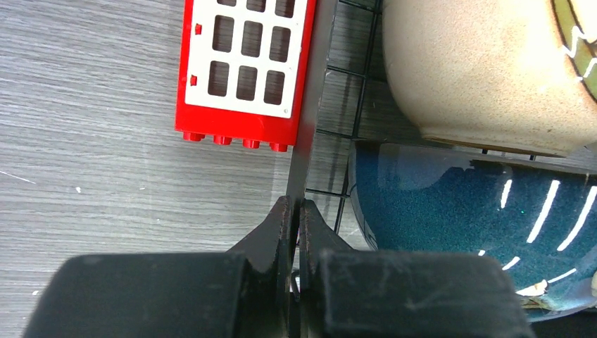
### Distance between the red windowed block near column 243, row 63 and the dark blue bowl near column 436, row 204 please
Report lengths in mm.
125 millimeters

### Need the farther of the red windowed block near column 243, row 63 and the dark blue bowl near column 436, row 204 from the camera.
The red windowed block

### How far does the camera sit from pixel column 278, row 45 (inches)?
6.8 inches

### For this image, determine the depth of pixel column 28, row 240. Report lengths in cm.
18.3 centimeters

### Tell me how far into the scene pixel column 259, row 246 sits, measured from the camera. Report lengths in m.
0.088 meters

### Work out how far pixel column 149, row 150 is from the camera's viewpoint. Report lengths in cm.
18.4 centimeters

